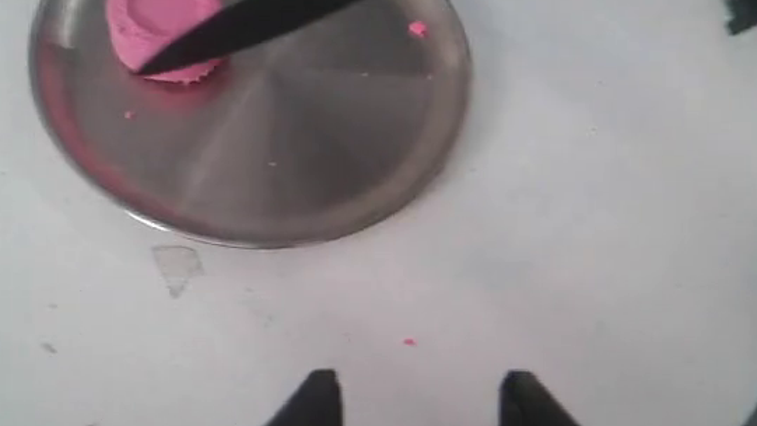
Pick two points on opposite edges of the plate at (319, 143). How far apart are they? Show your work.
Real size ≈ 25.4 cm
Edges: (31, 90), (469, 90)
Size in the image = 469 − 31 = 438 px
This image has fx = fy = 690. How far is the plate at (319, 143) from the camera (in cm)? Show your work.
Distance from the camera = focal length × real size ÷ size in the image = 690 × 25.4 ÷ 438 = 40.0 cm
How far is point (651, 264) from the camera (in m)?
0.42
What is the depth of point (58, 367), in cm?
34.2
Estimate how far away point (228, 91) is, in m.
0.42
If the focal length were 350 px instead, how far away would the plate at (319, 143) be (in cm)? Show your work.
Distance from the camera = focal length × real size ÷ size in the image = 350 × 25.4 ÷ 438 = 20.3 cm
